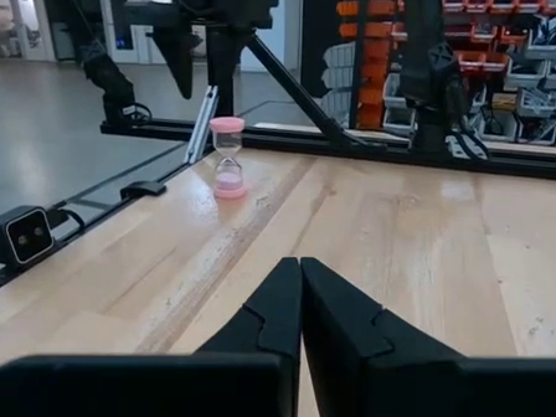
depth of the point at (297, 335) ~6.5 cm
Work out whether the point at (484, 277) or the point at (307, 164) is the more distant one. the point at (307, 164)
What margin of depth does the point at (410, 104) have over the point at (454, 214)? ~14.5 cm
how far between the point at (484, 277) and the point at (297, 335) ~36.9 cm
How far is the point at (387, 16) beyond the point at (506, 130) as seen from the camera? ~31.0 cm
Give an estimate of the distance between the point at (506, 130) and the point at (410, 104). ~168.8 cm
